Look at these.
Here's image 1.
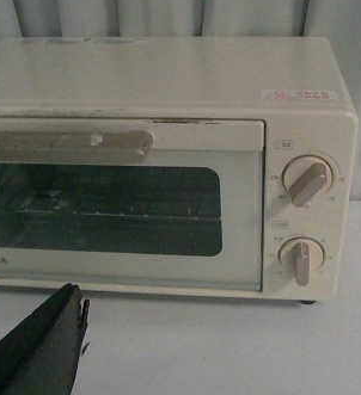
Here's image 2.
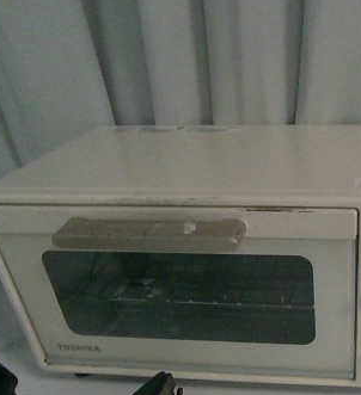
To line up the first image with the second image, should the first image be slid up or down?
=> Down.
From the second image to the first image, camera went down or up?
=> Down.
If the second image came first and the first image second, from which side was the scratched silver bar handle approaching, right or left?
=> Right.
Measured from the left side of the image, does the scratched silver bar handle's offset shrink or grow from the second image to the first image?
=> Shrink.
